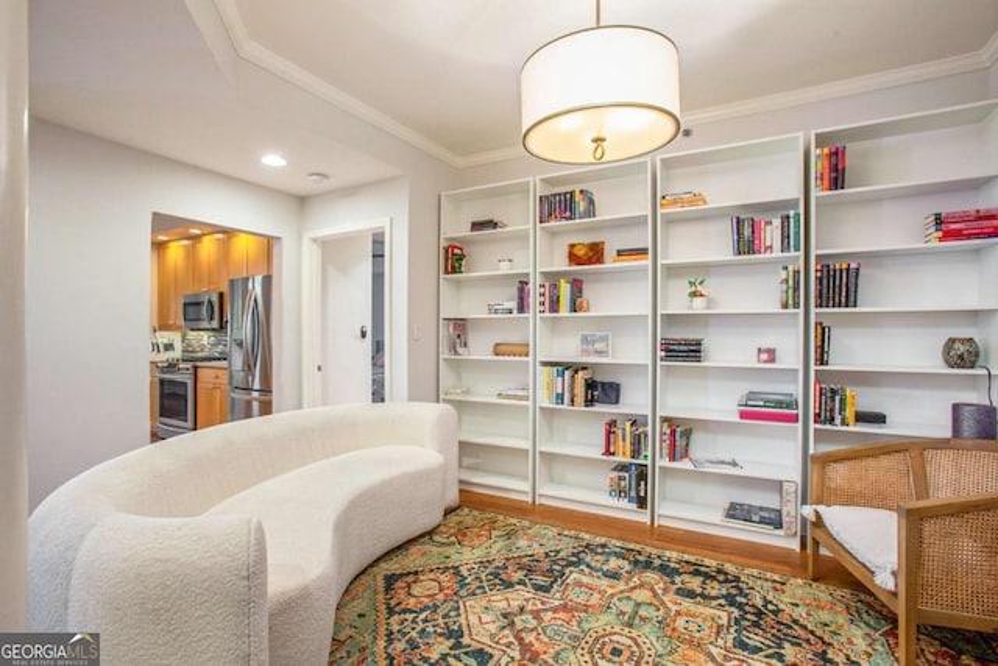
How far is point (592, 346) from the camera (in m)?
3.367
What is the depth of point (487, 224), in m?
3.703
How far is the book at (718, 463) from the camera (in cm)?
291.5
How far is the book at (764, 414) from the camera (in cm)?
274.2
